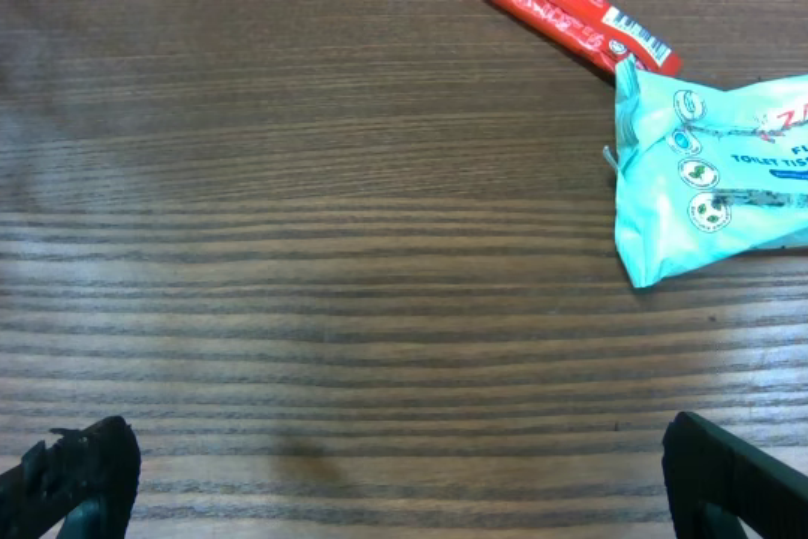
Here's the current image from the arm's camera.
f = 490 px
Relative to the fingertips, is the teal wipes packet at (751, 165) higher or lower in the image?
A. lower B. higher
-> B.
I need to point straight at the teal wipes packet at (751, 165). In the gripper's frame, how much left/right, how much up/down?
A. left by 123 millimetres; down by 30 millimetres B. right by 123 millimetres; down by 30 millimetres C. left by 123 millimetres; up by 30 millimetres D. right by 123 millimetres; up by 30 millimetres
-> D.
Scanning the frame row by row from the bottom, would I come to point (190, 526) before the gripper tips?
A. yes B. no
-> A.
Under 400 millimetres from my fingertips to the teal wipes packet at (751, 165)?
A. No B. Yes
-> B.
